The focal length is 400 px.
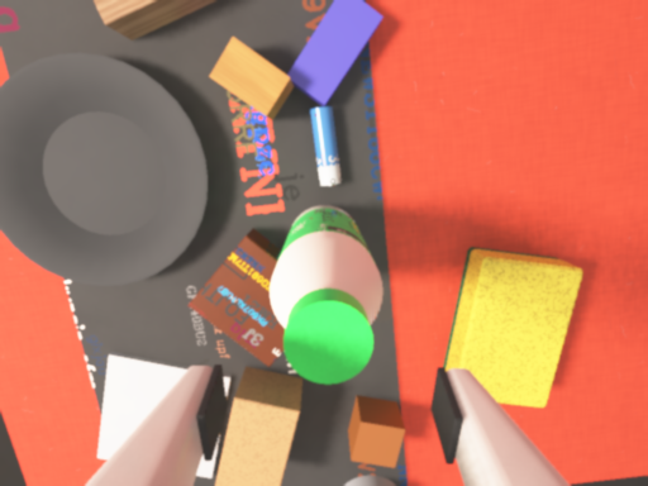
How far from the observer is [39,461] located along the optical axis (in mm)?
333

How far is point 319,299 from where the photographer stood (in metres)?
0.134

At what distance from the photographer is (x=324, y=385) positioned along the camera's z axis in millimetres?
317

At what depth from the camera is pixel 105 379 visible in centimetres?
31.5

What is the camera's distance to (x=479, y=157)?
0.282 m

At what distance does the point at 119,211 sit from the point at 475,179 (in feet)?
0.821

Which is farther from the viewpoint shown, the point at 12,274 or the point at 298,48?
the point at 12,274

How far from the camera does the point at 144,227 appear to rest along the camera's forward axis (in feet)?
0.932

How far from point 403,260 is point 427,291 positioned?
3.1 cm

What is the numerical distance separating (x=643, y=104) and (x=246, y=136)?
0.271m

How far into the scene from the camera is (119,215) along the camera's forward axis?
0.929ft

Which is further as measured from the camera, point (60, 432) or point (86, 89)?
point (60, 432)

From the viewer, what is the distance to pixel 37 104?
10.20 inches

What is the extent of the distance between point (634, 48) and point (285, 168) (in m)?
0.244

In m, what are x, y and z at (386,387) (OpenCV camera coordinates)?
(0.049, 0.114, 0.318)

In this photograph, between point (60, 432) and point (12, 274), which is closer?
point (12, 274)

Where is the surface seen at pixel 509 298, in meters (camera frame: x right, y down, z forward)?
(0.124, 0.037, 0.271)
